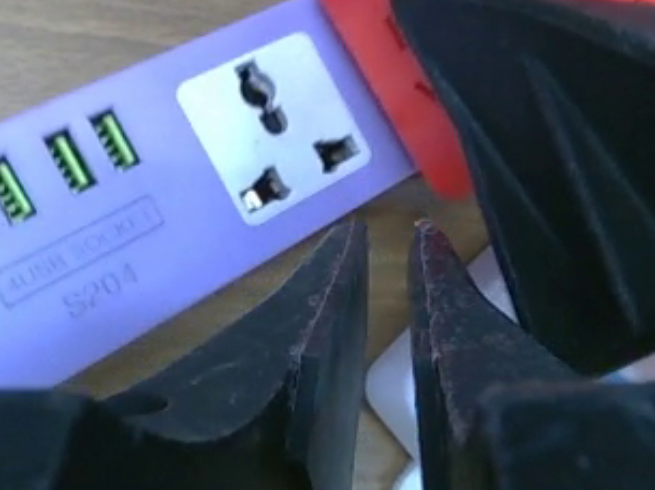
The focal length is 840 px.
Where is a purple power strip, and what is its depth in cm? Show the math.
Position in the image: (16, 299)
Edge pixels: (75, 91), (194, 300)
Span in the image = √((194 − 75)² + (300 − 91)²) = 241 px
Actual span ≈ 4.8 cm
Distance from the camera = focal length × actual span / span in the image = 840 × 4.8 / 241 = 16.7 cm
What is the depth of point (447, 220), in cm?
23.0
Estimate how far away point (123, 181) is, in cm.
16.7
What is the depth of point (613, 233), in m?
0.13
